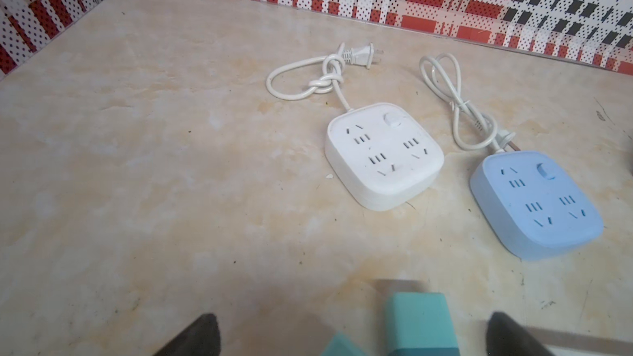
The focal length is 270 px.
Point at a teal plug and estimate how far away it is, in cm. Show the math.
Location: (423, 348)
Endpoints: (388, 354), (458, 349)
Apparent size = √((458 - 388)² + (354 - 349)²) = 70 px
Physical size ≈ 4.4 cm
Depth = focal length × physical size / apparent size = 270 × 4.4 / 70 = 17.0 cm
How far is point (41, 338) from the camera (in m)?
0.161
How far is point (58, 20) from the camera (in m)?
0.387
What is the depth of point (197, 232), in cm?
21.2
